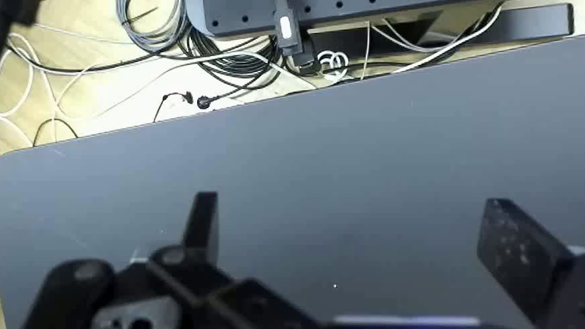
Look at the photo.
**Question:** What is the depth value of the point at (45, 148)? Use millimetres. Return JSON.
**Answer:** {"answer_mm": 524}

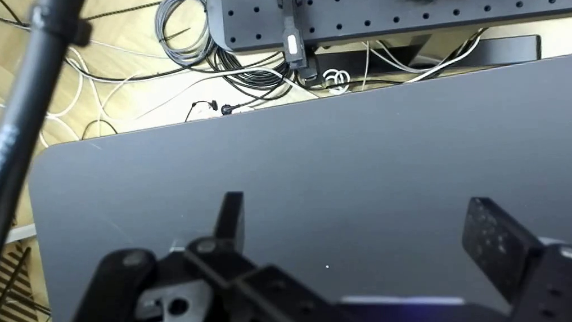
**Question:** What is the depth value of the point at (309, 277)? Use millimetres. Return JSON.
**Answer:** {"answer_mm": 491}

